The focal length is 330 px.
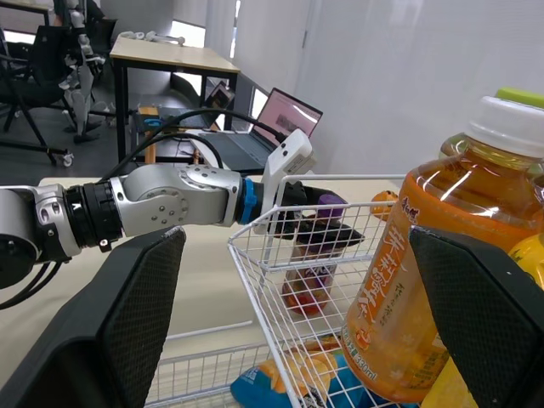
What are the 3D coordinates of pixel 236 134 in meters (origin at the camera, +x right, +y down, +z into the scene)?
(-0.144, -0.273, 1.291)

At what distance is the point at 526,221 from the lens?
4.99 inches

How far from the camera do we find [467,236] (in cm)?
8.6

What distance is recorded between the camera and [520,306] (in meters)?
0.061

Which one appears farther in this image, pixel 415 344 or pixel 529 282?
pixel 415 344

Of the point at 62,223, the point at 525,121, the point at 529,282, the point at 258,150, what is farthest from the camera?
the point at 258,150

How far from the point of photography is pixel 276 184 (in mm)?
326

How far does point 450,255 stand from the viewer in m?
0.083

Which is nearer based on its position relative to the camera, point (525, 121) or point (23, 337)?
point (525, 121)

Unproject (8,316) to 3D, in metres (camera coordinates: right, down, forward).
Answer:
(-0.278, 0.116, 0.343)

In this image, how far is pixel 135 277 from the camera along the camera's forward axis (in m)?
0.068

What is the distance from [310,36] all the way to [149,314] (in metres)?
1.456

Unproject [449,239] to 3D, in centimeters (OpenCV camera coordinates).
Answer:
(4.5, 0.9, 8.4)

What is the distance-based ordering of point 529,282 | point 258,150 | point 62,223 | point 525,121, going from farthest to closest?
point 258,150
point 62,223
point 525,121
point 529,282

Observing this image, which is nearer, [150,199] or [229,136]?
[150,199]

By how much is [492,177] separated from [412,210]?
34mm

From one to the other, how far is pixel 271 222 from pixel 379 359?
0.113 meters

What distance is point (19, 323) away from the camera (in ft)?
1.111

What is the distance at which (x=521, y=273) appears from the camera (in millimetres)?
69

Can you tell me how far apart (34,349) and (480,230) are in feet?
0.467

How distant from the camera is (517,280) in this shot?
0.067m

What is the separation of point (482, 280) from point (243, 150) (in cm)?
111.8

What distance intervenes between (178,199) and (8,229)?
0.131 m
